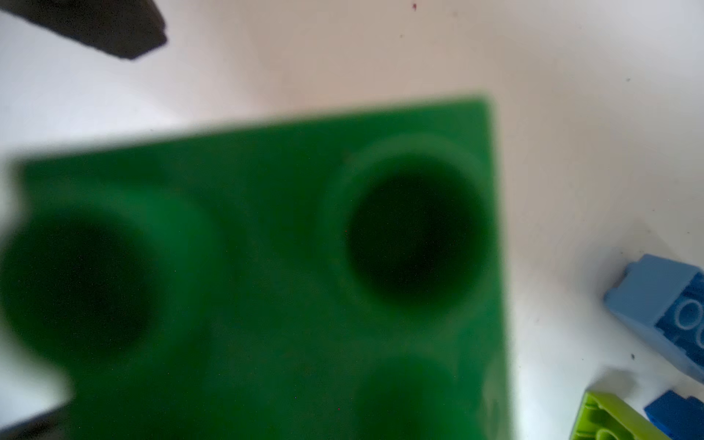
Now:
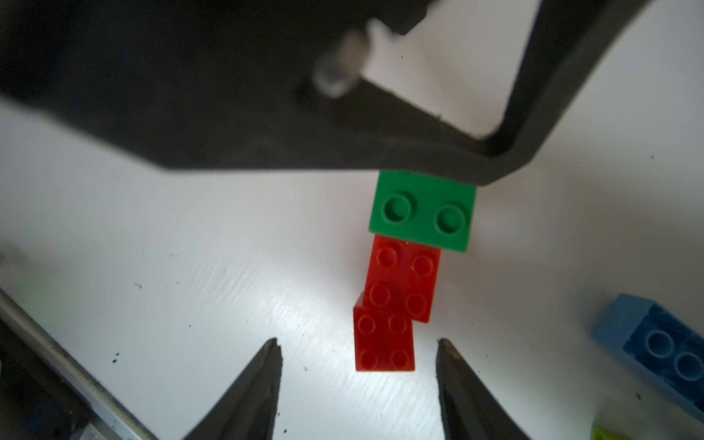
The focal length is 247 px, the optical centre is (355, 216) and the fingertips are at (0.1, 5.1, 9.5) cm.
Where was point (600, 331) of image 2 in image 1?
[614, 299]
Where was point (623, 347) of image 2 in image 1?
[654, 324]
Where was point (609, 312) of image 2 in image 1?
[629, 277]
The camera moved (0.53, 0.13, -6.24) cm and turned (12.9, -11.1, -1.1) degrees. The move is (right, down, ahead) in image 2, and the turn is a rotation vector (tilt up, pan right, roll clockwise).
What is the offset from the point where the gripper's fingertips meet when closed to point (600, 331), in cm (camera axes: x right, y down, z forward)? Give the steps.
Match in image 1: (614, 299)
Lens distortion: small
Corrected for the turn = (614, 299) rotated by (-12.9, 11.1, 1.1) degrees = (792, 415)
Shift in x = 792 - 600 = 192 px
Pixels from centre = 792 - 355 = 437 px
Depth = (focal length × move right - pixels from centre × move ahead) / shift = (247 × 0.53 - 437 × (-6.24)) / 192 = (130.91 - (-2726.88)) / 192 = 2857.79 / 192 = 14.9 cm
Right of the camera ≈ 14.8 cm
Down from the camera ≈ 6.5 cm
Offset = (right, down, depth) - fingertips = (14.8, 6.5, 14.9) - (0.1, 5.1, 9.5) = (14.7, 1.4, 5.4) cm
Is that point where the fingertips would close? no
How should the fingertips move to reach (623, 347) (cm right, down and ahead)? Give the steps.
Match in image 1: (654, 324)
Lens distortion: small
Corrected for the turn = (654, 324) rotated by (-12.9, 11.1, 1.1) degrees = (891, 471)
Shift in x = 891 - 623 = 268 px
Pixels from centre = 891 - 355 = 536 px
Depth = (focal length × move right - pixels from centre × move ahead) / shift = (247 × 0.53 - 536 × (-6.24)) / 268 = (130.91 - (-3344.64)) / 268 = 3475.55 / 268 = 13.0 cm
Right of the camera ≈ 14.1 cm
Down from the camera ≈ 6.4 cm
Offset = (right, down, depth) - fingertips = (14.1, 6.4, 13.0) - (0.1, 5.1, 9.5) = (14.0, 1.3, 3.5) cm
Is that point where the fingertips would close? no
